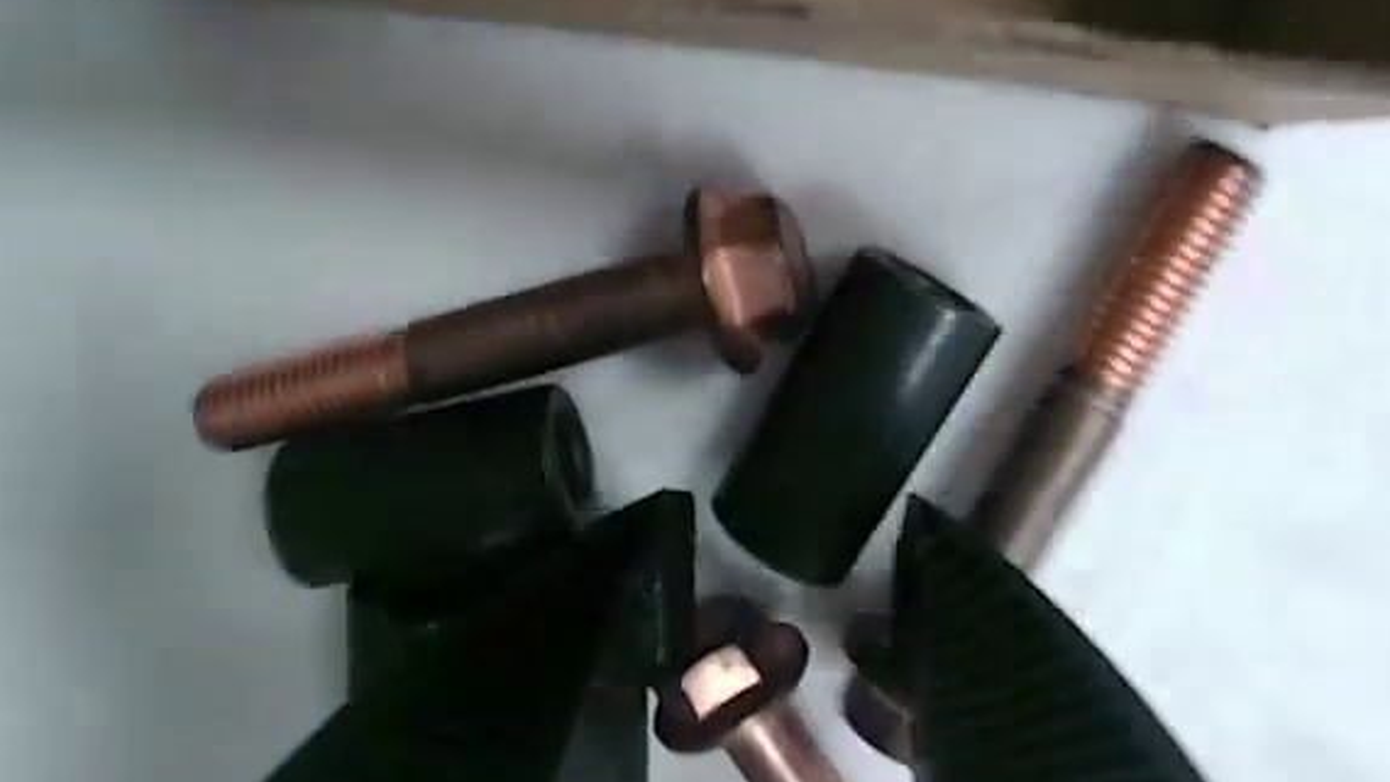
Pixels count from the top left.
Please estimate how far the smooth black cylindrical sleeve @ (851,411) lies from the copper bolts @ (484,338). I need it in cm.
Around 5cm.
Planning a pinch grasp on the smooth black cylindrical sleeve @ (851,411): how wide is it? I need it in cm.
About 2cm across.
Determine the length of the smooth black cylindrical sleeve @ (851,411). I need it in cm.
I make the smooth black cylindrical sleeve @ (851,411) about 4cm.
